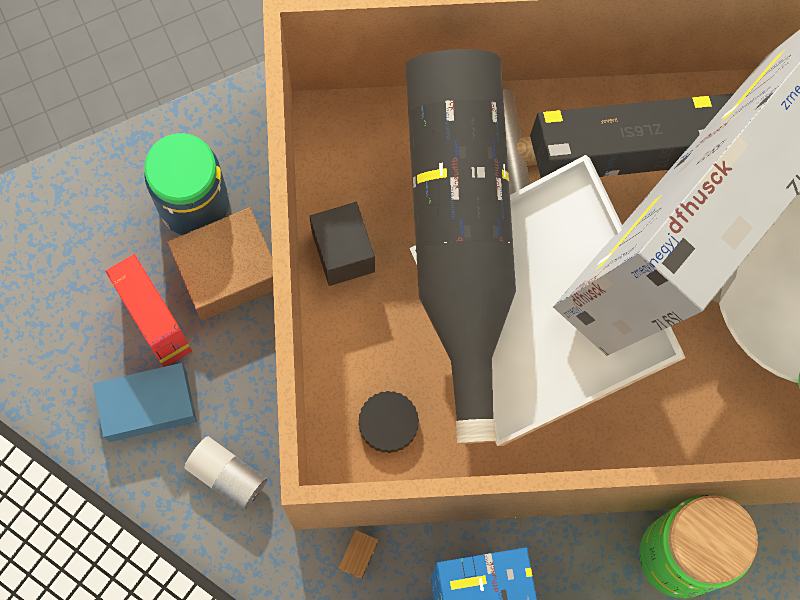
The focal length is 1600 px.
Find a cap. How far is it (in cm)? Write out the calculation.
Position in the image: (388, 421)
Opposite edges: (388, 391), (388, 452)
Span in the image = 452 − 391 = 61 px
True span ≈ 5.1 cm
Distance from the camera = focal length × true span ÷ span in the image = 1600 × 5.1 ÷ 61 = 133.8 cm
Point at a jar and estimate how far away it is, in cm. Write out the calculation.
Position in the image: (698, 546)
Opposite edges: (683, 502), (712, 589)
Span in the image = √((712 − 683)² + (589 − 502)²) = 92 px
True span ≈ 6.9 cm
Distance from the camera = focal length × true span ÷ span in the image = 1600 × 6.9 ÷ 92 = 120.0 cm
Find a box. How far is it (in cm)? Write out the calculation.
Position in the image: (148, 310)
Opposite edges: (134, 319), (163, 302)
Span in the image = √((163 − 134)² + (319 − 302)²) = 34 px
True span ≈ 2.7 cm
Distance from the camera = focal length × true span ÷ span in the image = 1600 × 2.7 ÷ 34 = 127.1 cm
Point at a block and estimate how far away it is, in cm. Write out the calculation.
Position in the image: (342, 243)
Opposite edges: (332, 209), (353, 278)
Span in the image = √((353 − 332)² + (278 − 209)²) = 72 px
True span ≈ 6.3 cm
Distance from the camera = focal length × true span ÷ span in the image = 1600 × 6.3 ÷ 72 = 140.0 cm
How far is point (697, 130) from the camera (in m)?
1.286
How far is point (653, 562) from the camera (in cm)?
126.2
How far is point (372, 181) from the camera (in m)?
1.401
